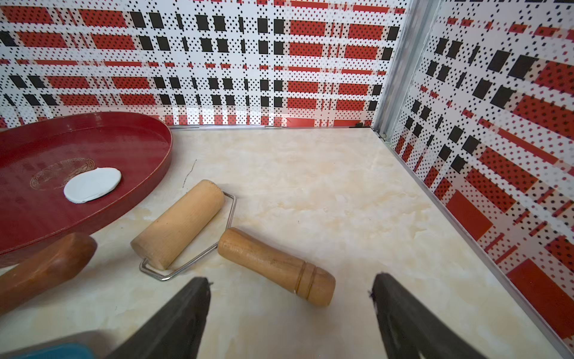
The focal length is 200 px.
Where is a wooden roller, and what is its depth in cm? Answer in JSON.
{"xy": [294, 273], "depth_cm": 18.1}
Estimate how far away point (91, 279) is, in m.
0.194
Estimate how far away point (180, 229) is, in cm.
20.3
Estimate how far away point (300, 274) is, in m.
0.181
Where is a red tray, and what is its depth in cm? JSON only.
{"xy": [50, 150], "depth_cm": 33.6}
